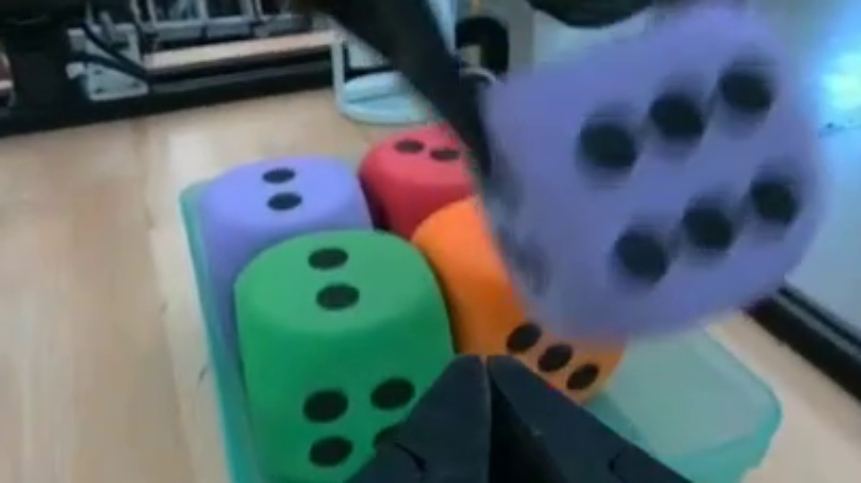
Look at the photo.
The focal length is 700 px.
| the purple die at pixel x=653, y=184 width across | 8.6 centimetres |
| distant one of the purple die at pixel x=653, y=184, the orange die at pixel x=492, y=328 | The orange die |
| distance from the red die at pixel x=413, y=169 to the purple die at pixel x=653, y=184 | 18.6 centimetres |
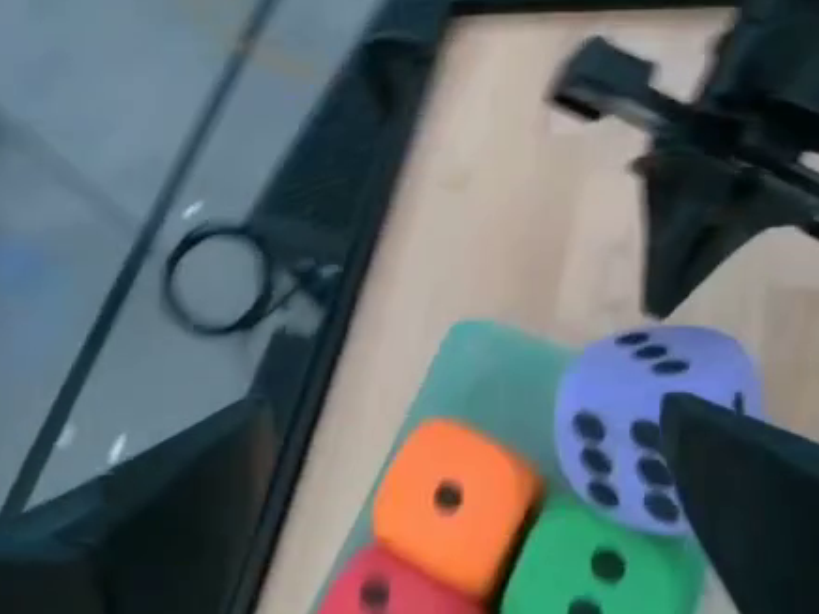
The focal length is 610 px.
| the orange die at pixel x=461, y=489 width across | 7.9 centimetres |
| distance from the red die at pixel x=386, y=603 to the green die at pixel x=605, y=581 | 11.3 centimetres |
